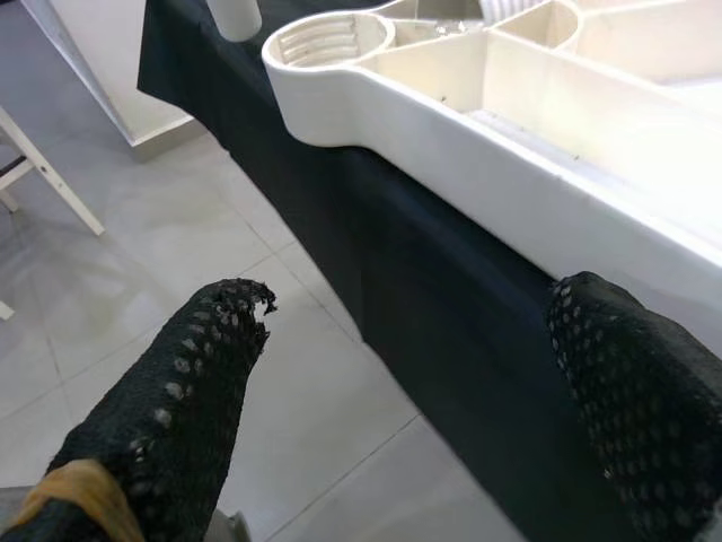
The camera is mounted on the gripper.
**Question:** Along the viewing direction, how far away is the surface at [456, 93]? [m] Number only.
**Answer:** 0.216

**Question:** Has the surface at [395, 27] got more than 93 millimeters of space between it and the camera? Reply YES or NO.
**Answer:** YES

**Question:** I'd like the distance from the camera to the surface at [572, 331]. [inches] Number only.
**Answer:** 3.4

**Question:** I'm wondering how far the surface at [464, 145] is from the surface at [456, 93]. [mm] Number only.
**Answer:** 79

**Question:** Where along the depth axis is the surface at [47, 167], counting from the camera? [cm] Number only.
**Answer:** 106.7

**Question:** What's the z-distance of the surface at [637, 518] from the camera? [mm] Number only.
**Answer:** 68

